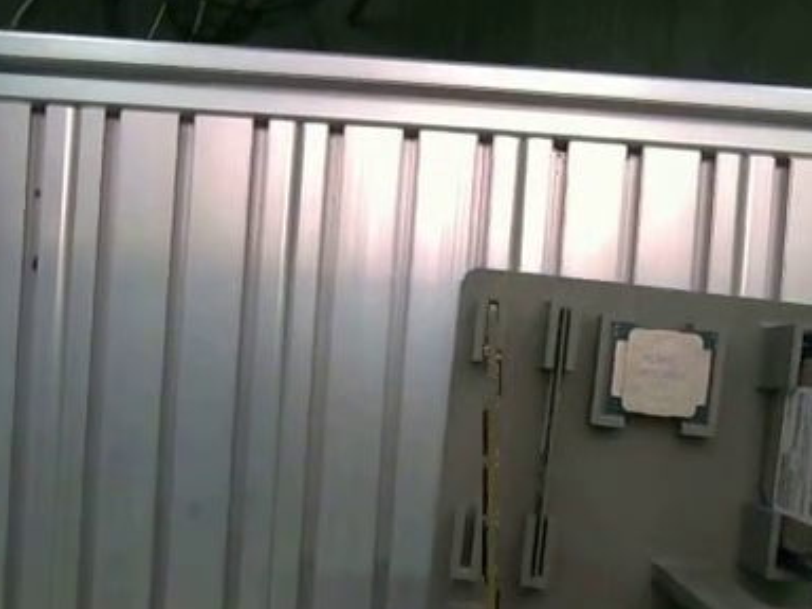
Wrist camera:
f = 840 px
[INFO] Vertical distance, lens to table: 45 cm
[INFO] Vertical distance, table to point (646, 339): 2 cm
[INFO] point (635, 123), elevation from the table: 0 cm
